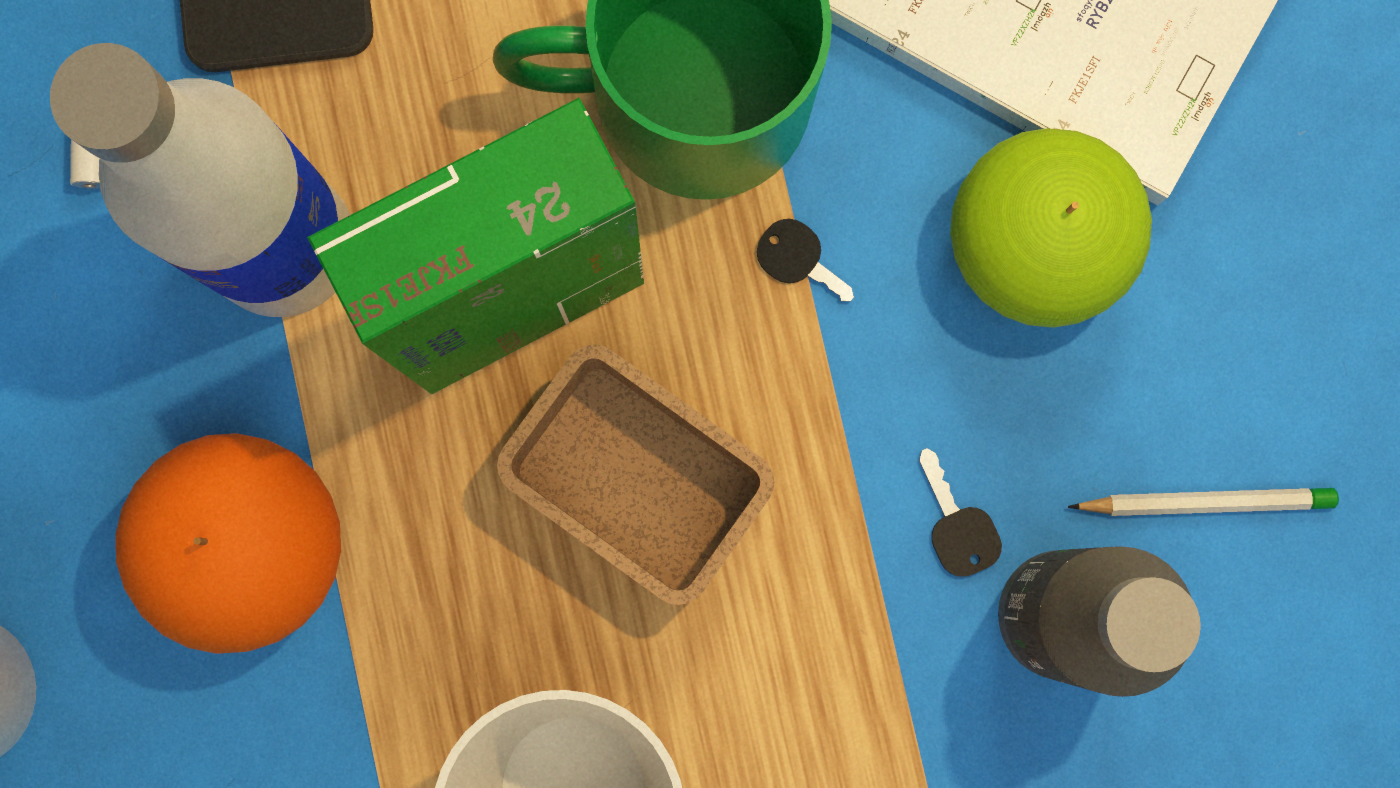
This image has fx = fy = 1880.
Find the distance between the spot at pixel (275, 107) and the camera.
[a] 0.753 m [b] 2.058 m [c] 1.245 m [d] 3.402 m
a

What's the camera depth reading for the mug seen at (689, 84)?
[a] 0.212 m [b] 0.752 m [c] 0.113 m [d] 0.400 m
b

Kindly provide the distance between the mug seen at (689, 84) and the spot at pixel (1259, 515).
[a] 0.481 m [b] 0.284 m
b

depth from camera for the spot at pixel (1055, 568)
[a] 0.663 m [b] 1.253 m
a

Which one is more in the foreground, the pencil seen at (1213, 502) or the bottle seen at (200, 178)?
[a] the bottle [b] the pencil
a

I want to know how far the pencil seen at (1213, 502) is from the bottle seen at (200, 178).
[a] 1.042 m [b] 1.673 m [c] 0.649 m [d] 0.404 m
d

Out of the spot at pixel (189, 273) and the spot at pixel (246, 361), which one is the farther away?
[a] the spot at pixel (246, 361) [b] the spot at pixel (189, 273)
a

